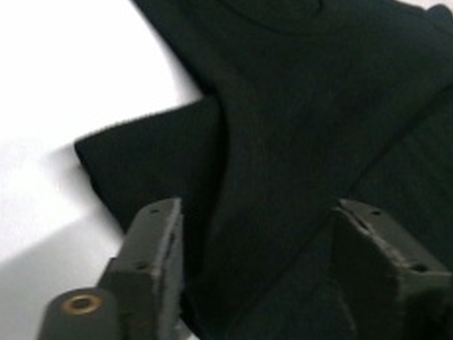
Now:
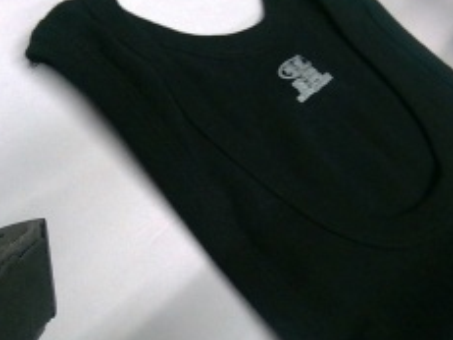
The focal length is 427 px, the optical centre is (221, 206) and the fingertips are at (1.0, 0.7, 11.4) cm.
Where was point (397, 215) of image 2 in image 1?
[280, 16]
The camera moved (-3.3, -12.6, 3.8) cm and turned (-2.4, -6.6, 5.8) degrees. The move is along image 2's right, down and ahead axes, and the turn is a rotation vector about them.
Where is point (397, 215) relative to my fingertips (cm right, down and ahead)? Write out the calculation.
Match in image 1: (280, 16)
Lens distortion: small
Without the rotation = (280, 16) rotated by (2.4, 6.6, -5.8) degrees = (311, -18)
Disparity in y = -18 - 215 = -233 px
Pixels from centre = -18 - 206 = -224 px
Depth = (focal length * move down - pixels from centre * move ahead) / disparity = (427 * (-12.6) - (-224) * 3.8) / (-233) = (-5380.2 - (-851.2)) / (-233) = -4529 / (-233) = 19.4 cm
Right of the camera = (x - centre x) * depth / focal length = (397 - 221) * 19.4 / 427 = 8.0 cm
Down from the camera = (y - centre y) * depth / focal length = (215 - 206) * 19.4 / 427 = 0.4 cm
From the fingertips = (right, down, depth) - fingertips = (8.0, 0.4, 19.4) - (1.0, 0.7, 11.4) = (7.0, -0.3, 8.0) cm
Is that point where the fingertips would close? no
